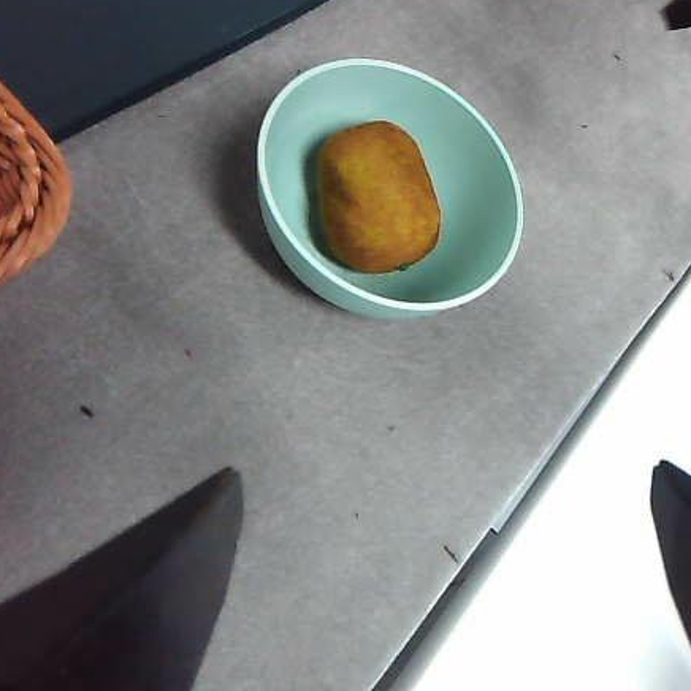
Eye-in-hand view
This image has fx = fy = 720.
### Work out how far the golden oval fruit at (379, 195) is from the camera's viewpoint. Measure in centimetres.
31.3 centimetres

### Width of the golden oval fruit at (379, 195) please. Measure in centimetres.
5.2 centimetres

